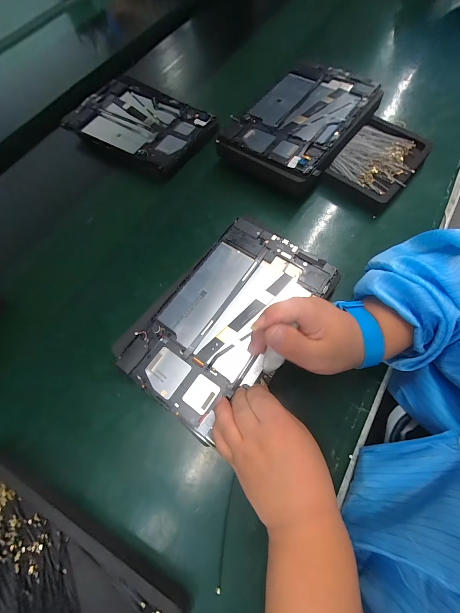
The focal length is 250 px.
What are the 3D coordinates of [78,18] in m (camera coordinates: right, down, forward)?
(-0.458, -0.869, 0.773)

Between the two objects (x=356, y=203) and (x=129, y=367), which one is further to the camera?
(x=356, y=203)

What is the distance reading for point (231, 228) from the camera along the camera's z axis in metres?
0.334

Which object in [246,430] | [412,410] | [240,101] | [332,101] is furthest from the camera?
[240,101]

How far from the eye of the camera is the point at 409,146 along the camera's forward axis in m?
0.391

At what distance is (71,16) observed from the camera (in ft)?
2.503

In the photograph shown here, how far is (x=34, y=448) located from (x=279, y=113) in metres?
0.536

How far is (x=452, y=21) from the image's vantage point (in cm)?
54.6

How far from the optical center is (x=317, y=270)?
1.005 feet

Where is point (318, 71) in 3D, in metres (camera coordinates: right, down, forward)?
(0.144, -0.383, 0.416)

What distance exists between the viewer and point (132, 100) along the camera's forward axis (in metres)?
0.467

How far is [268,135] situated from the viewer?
36.8 cm

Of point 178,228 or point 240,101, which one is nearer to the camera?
point 178,228

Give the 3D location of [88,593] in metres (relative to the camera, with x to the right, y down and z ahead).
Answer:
(-0.122, 0.247, 0.214)

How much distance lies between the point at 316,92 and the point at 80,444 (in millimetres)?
586

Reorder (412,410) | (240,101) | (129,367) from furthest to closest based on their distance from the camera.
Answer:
(240,101) > (129,367) > (412,410)

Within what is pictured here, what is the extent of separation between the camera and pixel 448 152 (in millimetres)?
408

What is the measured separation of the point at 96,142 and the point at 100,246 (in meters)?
0.210

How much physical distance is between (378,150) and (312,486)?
0.446 m

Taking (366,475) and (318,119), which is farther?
(318,119)

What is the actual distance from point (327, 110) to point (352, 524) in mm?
525

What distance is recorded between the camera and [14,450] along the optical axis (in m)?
0.261

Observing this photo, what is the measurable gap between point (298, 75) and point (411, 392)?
1.650 feet
